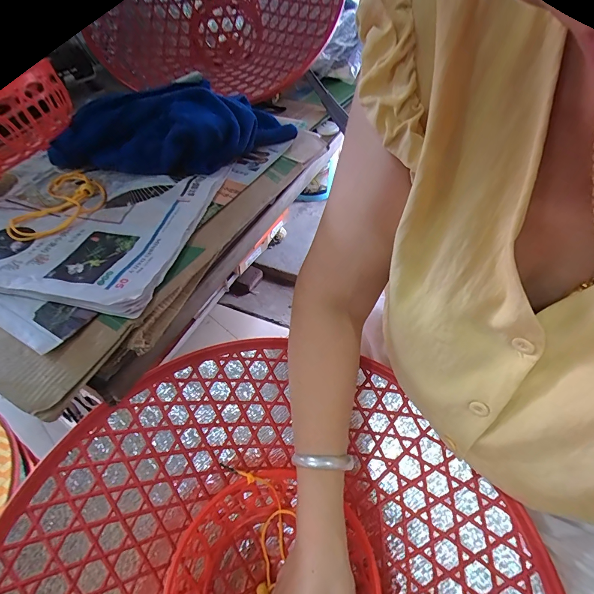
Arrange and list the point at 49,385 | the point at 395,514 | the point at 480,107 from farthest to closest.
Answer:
the point at 395,514, the point at 49,385, the point at 480,107

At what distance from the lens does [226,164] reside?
15.73 inches

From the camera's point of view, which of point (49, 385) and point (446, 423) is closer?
point (49, 385)

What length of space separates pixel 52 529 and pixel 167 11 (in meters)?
0.820

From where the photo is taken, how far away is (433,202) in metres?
0.212

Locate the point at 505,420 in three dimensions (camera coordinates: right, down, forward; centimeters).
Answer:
(14.5, 8.6, 23.2)

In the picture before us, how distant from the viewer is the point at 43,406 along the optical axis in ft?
0.753

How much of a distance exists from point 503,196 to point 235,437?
0.332m

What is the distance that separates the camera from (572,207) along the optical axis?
6.95 inches

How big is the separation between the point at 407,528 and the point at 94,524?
284mm

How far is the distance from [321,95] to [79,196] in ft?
1.368

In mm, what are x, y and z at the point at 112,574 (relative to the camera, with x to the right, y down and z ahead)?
(-154, 232, 279)

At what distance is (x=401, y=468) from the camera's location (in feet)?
1.133

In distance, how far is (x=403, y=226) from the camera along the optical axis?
8.63 inches

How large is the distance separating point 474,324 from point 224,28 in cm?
77.3

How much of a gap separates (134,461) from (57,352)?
138 mm

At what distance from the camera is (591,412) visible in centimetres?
18.7

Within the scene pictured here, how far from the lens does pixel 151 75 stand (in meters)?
0.565

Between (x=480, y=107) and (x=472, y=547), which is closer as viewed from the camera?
(x=480, y=107)

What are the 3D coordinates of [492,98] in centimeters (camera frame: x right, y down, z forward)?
(10.5, -10.7, 18.0)

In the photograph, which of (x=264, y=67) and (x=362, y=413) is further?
(x=264, y=67)

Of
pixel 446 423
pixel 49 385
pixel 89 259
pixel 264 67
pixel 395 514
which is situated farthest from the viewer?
pixel 264 67

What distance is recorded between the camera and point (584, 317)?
7.09 inches
